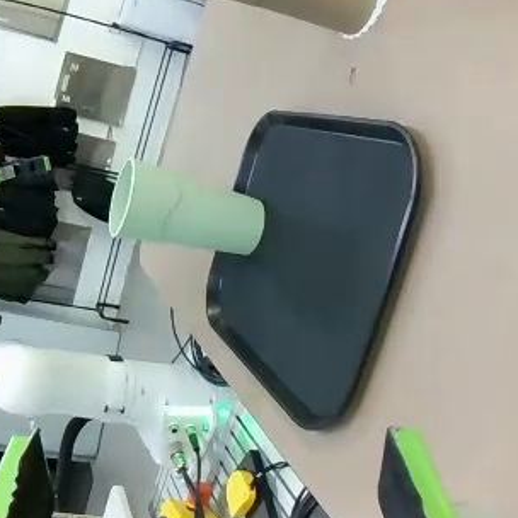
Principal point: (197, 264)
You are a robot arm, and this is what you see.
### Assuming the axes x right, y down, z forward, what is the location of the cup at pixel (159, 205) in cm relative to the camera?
[-3.9, -7.1, 62.2]

